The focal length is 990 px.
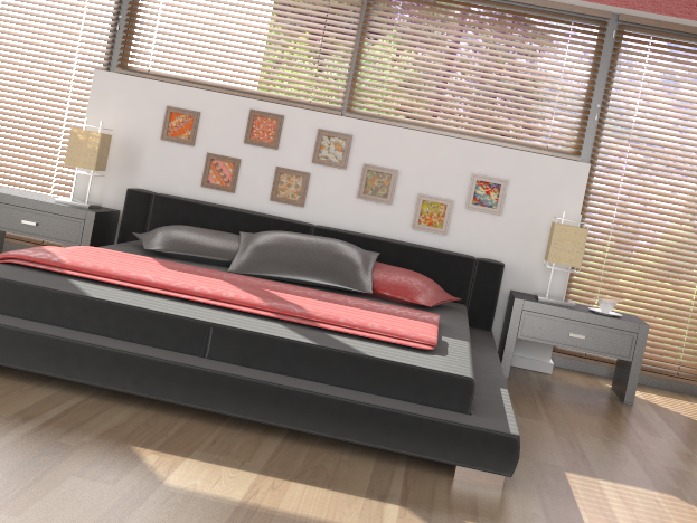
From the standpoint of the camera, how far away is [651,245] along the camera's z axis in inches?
227

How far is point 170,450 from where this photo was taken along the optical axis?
117 inches

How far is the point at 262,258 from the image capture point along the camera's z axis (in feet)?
16.0

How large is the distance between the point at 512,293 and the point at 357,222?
0.97 m

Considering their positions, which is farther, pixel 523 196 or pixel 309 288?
pixel 523 196

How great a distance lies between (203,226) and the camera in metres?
5.55

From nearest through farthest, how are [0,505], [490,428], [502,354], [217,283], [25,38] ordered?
[0,505] → [490,428] → [217,283] → [502,354] → [25,38]

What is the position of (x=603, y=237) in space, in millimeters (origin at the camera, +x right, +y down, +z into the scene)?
(1494, -141, 5786)

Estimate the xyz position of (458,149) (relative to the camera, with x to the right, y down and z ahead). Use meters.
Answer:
(0.62, -0.63, 5.56)

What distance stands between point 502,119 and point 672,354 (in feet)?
5.57

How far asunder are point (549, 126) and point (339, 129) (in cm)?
126

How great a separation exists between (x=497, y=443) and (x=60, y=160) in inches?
152

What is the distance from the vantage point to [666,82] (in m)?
5.69

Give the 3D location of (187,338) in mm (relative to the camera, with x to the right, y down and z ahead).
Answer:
(-552, 262, 3432)

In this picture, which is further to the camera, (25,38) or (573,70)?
(25,38)

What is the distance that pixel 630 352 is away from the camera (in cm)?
511

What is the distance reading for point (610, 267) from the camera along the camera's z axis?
19.0 feet

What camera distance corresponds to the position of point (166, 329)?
11.3 ft

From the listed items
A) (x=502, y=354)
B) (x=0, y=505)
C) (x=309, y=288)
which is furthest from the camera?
(x=502, y=354)

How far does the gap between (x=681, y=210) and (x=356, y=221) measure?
1.89 meters

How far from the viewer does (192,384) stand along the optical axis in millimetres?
3280

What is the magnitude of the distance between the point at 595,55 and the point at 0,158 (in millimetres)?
3666

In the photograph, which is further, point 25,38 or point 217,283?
point 25,38
